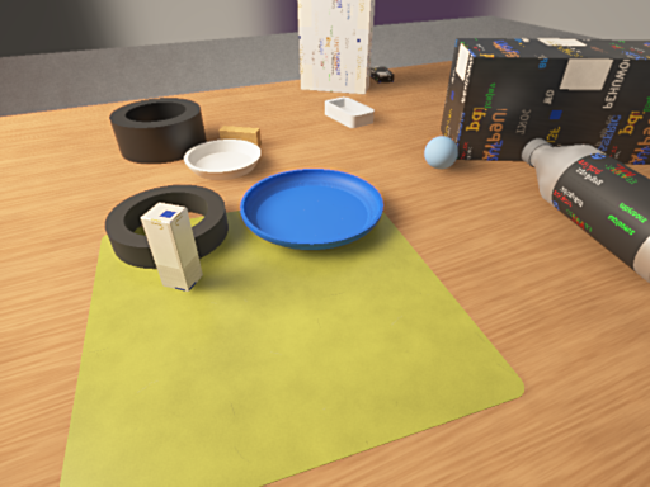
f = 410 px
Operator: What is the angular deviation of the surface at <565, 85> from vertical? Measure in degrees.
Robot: about 0 degrees
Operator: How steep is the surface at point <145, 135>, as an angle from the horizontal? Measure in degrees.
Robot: about 89 degrees
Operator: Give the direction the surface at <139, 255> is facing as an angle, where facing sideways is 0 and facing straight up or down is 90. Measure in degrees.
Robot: about 0 degrees
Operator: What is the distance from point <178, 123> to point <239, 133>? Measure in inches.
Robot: about 3 inches
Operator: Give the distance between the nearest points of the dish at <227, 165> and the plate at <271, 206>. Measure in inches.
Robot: about 2 inches
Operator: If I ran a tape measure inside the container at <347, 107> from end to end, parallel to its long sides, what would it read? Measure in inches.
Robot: about 3 inches
